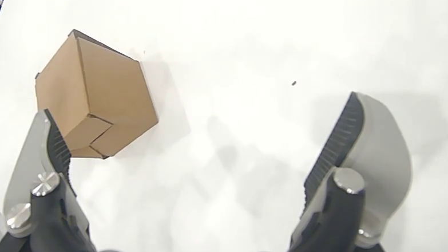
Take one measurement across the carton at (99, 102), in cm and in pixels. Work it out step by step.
Real size: about 11.7 cm
Edge pixels: (60, 46), (129, 144)
Size in pixels = sqrt((129 - 60)^2 + (144 - 46)^2) = 120 px
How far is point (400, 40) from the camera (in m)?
0.171
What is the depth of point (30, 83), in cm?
47.9
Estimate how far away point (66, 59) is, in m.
0.250
